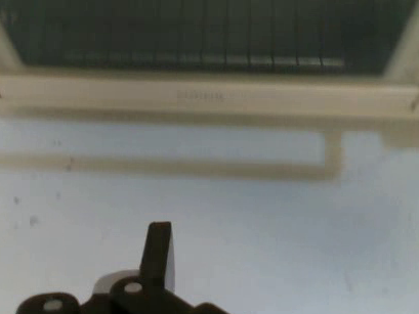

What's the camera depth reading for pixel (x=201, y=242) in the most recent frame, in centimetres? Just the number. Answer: 56.6
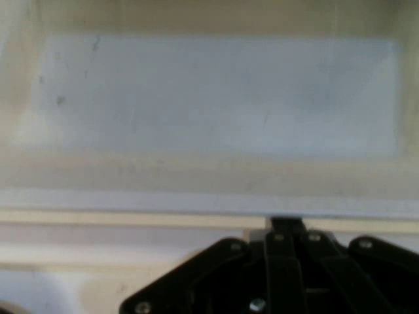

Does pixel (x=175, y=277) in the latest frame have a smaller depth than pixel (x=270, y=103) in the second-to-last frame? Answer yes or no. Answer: yes
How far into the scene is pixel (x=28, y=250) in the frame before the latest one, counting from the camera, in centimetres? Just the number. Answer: 57.8
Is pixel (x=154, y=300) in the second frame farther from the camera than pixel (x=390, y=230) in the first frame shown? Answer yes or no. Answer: no
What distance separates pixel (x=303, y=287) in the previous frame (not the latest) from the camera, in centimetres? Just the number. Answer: 55.1
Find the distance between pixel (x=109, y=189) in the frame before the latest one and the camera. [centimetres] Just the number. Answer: 60.5
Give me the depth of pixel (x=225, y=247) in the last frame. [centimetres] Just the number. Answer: 13.2
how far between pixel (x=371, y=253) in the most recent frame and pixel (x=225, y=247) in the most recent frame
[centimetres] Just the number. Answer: 4.6
